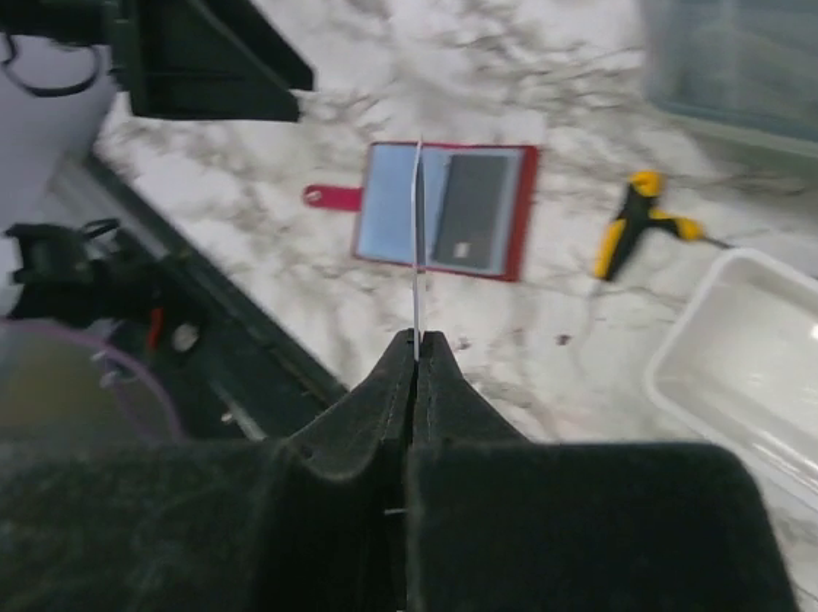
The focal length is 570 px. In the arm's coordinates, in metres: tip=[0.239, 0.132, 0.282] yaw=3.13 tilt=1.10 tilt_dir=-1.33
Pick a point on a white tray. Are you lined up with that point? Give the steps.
White tray: at (782, 367)
Where the gripper would land if lowered straight down: (619, 353)
Error right in the picture ≈ 0.095 m
Error up in the picture ≈ -0.011 m
Picture right, in the arm's axes = (cos(yaw), sin(yaw)) = (cos(3.13), sin(3.13)) = (-1.000, 0.012)
Picture up, in the arm's axes = (-sin(yaw), cos(yaw)) = (-0.012, -1.000)
Move = error right × picture right + error up × picture up = 0.095 × (-1.000, 0.012) + (-0.011) × (-0.012, -1.000) = (-0.095, 0.012) m
Target = tip + move = (0.239, 0.132) + (-0.095, 0.012) = (0.144, 0.144) m
Distance to move = √((-0.095)² + 0.012²) = 0.096 m
Lined up (within 0.02 m)? 0.096 ≥ 0.02, so no
